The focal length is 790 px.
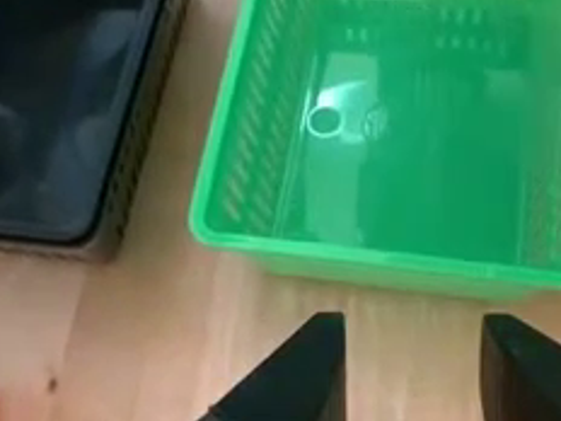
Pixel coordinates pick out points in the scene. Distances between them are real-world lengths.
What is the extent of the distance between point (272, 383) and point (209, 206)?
0.155 metres

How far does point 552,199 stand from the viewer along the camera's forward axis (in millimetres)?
241

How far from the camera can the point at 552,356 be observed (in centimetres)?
8.8

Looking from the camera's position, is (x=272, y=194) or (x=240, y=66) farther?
(x=272, y=194)

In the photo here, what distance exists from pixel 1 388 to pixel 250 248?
111 millimetres

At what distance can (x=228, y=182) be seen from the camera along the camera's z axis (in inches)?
9.78

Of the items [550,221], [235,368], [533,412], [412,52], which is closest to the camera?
[533,412]

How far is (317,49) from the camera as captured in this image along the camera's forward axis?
316 millimetres

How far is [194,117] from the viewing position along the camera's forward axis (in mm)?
313

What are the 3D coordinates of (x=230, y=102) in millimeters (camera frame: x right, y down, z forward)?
(-15, -33, 246)

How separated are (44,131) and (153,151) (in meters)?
0.043

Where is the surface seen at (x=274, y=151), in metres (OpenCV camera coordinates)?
(-0.002, -0.022, 0.288)

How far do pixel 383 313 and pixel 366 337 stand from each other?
0.010m

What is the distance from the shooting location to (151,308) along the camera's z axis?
0.280 m

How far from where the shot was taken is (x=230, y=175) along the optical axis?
25.1cm

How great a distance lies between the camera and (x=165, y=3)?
27.1 centimetres

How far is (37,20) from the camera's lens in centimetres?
33.4

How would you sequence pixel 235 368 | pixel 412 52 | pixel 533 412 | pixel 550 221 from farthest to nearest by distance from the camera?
pixel 412 52 > pixel 235 368 > pixel 550 221 > pixel 533 412

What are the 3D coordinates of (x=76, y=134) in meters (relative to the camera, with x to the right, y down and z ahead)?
(-0.078, -0.029, 0.310)

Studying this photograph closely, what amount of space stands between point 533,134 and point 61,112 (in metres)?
0.181

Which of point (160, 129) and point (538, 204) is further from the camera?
point (160, 129)

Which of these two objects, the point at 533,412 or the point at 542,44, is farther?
the point at 542,44

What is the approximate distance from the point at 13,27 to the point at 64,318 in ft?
0.424
